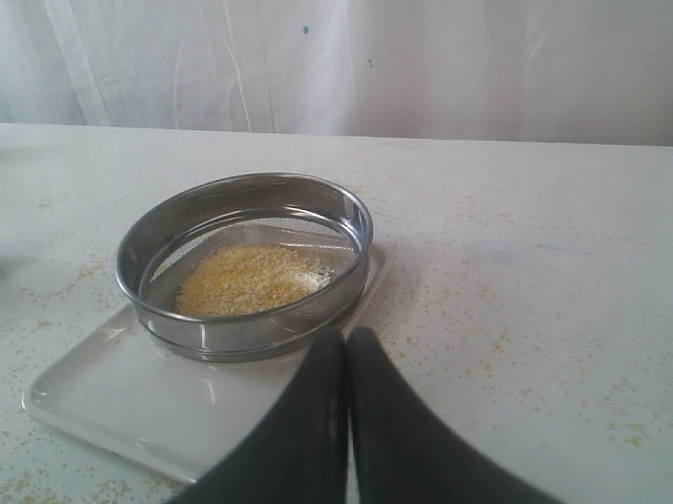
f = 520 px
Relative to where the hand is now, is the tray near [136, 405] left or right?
Left for the tray near [136, 405].
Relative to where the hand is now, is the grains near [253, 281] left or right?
Left for the grains near [253, 281].
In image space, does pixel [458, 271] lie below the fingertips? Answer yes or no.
No.
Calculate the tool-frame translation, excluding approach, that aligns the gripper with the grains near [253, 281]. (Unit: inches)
It's 2.6 in to the left and 4.7 in down.
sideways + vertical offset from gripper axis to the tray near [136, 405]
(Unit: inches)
In the gripper's frame, pointing the fingers straight at the tray near [136, 405] calls for a shift of 5.2 in to the left and 6.2 in down.
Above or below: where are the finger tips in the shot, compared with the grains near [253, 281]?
In the shot, the finger tips are below the grains near [253, 281].
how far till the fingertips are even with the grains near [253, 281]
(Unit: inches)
Estimated 11.6 in.
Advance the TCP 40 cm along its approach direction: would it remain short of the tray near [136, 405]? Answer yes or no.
No.
